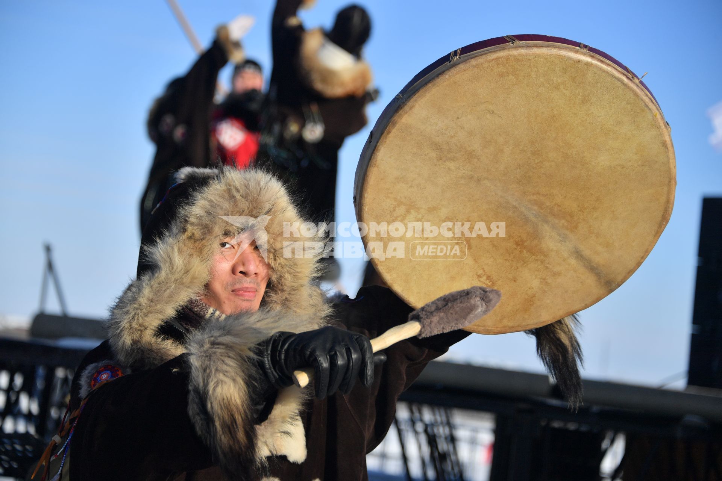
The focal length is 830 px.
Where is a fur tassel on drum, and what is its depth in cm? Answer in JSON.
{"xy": [561, 356], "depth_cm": 134.6}
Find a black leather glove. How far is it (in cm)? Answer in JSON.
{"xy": [320, 356], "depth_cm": 96.0}
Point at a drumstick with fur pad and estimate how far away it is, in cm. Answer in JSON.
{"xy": [430, 320], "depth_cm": 113.4}
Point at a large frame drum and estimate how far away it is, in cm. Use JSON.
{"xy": [518, 177], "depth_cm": 125.1}
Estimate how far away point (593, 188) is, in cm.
124.4
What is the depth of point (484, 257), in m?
1.28
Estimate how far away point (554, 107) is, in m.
1.21
